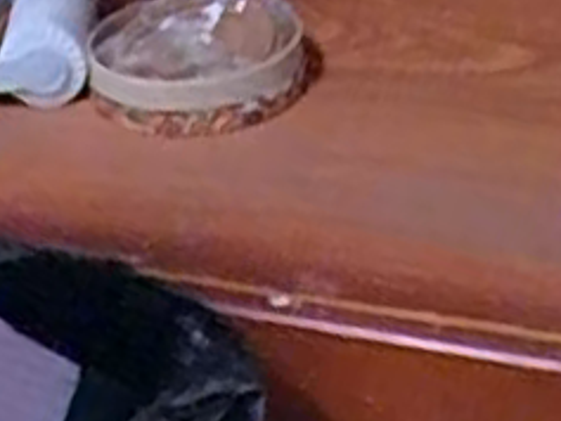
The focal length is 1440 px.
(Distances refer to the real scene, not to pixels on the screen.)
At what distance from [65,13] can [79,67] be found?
3.8 cm

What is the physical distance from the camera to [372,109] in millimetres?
703

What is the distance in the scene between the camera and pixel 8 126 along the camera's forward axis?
0.687 metres

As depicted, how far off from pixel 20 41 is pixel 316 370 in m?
0.232

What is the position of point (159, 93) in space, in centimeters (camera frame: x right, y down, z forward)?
(-5.4, -5.3, 64.8)

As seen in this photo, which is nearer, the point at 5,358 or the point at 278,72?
the point at 5,358

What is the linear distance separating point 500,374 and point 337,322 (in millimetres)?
62

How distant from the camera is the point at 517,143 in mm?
650

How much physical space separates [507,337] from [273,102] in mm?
174

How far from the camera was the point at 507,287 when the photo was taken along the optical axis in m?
0.569

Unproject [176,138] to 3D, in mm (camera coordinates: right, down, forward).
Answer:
(-47, -33, 649)

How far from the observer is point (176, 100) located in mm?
645

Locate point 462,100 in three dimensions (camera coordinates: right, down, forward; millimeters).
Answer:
(88, -53, 716)

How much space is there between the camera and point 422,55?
73.5cm

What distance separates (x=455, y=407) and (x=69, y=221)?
7.45 inches

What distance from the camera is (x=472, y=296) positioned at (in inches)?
21.96

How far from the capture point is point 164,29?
2.229ft

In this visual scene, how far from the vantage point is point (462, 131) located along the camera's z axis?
0.655 meters

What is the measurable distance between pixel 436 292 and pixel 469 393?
0.044m
